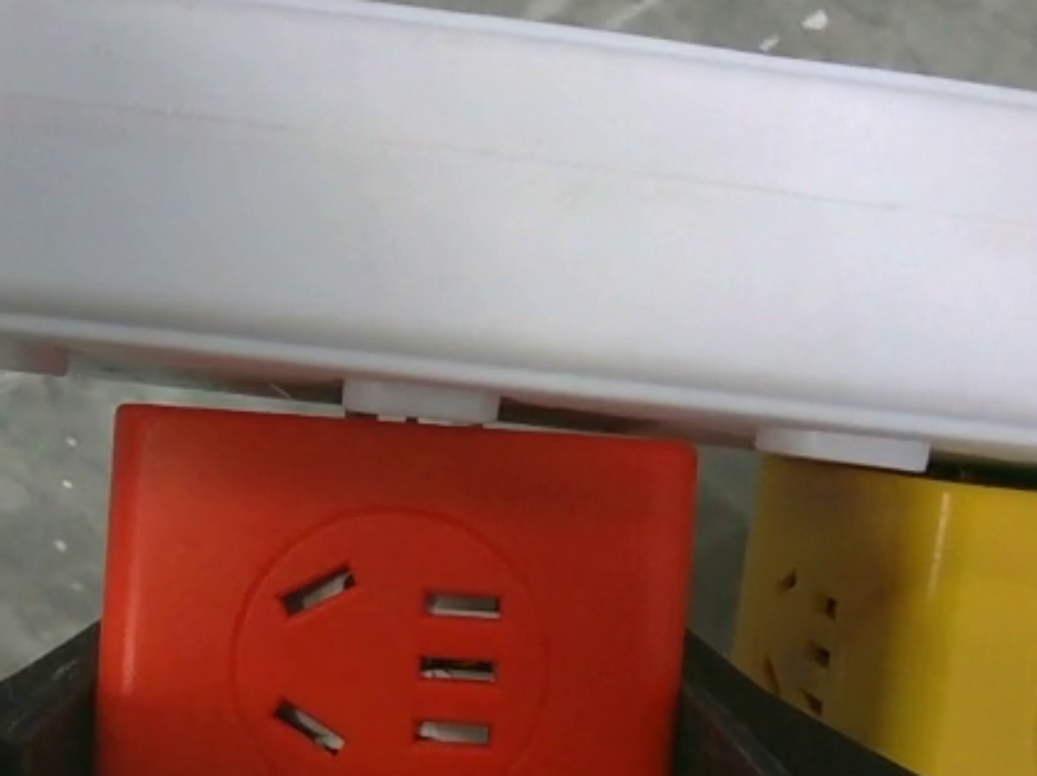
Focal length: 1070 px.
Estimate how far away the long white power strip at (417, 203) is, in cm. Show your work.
True size ≈ 2.9 cm
Edges: (397, 384), (440, 12)
Size in the image = √((440 - 397)² + (384 - 12)²) = 374 px
Distance from the camera = focal length · true size / size in the image = 1070 · 2.9 / 374 = 8.3 cm
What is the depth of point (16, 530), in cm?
26.9
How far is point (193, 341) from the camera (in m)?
0.08
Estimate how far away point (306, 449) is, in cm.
10.4
